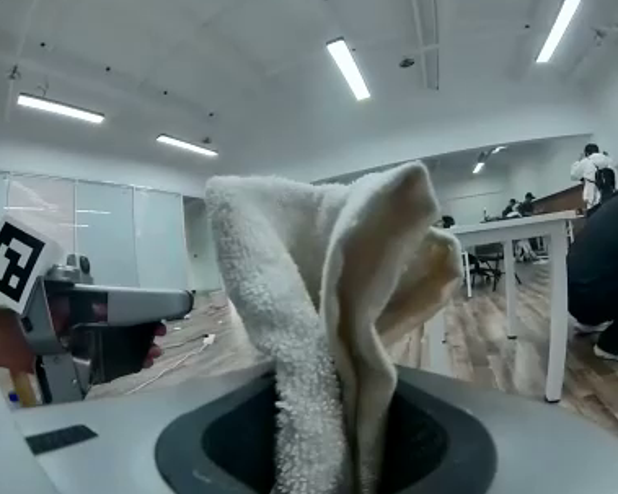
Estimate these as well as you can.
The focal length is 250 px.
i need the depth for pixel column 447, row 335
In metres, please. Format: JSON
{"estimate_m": 1.63}
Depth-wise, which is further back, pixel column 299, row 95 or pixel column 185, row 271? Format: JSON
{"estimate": "pixel column 185, row 271"}
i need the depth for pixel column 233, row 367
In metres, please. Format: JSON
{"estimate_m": 1.61}
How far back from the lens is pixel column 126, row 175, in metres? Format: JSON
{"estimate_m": 4.00}
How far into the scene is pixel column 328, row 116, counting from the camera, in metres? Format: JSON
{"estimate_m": 4.53}
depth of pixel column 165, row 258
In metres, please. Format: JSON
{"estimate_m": 4.57}
